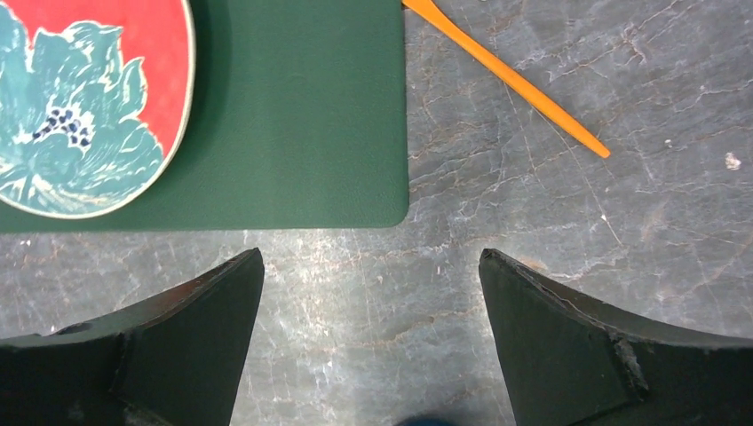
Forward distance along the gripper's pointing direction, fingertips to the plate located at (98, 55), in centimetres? 16.5 centimetres.
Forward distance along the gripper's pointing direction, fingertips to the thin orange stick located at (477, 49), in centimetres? 13.4 centimetres.
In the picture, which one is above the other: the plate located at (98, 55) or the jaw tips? The plate located at (98, 55).
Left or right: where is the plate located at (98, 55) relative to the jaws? Left.
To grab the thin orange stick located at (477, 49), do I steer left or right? Right.
